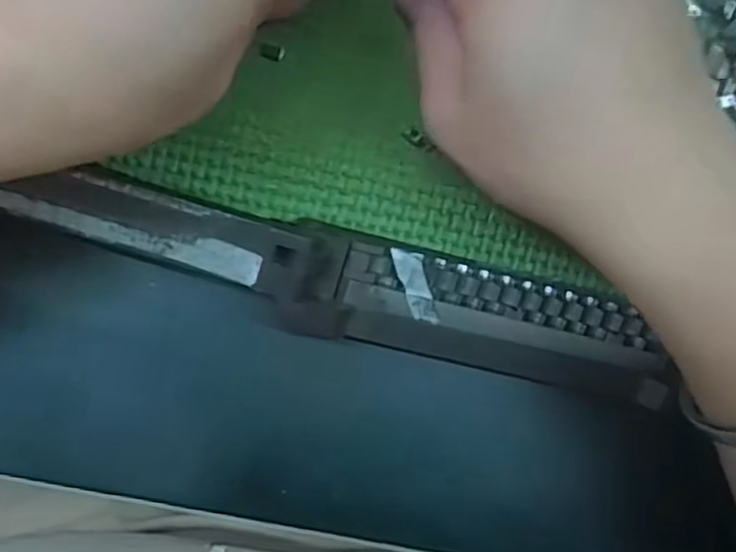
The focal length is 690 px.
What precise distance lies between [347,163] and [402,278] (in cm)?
4.1

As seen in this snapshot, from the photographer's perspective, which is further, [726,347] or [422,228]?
[422,228]

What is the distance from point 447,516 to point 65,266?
148 mm

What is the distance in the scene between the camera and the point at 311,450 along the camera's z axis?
8.87 inches

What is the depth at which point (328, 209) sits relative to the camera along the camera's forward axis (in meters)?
0.21

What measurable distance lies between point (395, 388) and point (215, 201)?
0.279 ft

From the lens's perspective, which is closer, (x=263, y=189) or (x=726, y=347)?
(x=726, y=347)

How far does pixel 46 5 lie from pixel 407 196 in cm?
12.0

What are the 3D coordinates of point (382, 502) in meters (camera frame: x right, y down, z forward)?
(0.005, 0.075, 0.229)

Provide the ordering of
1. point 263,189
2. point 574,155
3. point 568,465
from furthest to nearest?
1. point 568,465
2. point 263,189
3. point 574,155

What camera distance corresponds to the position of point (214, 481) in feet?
0.72

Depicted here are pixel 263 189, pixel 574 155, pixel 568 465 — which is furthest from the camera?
pixel 568 465

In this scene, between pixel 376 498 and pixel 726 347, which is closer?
pixel 726 347

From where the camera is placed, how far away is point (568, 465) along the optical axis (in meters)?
0.23

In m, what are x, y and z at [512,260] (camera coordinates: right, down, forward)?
(0.047, -0.005, 0.225)

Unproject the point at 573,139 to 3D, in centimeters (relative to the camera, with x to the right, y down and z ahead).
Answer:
(4.7, -3.2, 15.9)

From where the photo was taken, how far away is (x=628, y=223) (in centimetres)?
16.4

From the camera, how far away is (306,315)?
20.3 cm

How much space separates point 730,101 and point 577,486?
13.9 cm

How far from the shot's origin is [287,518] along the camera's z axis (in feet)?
0.73

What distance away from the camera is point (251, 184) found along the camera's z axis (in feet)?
0.69

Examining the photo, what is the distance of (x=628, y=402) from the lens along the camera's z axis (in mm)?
226
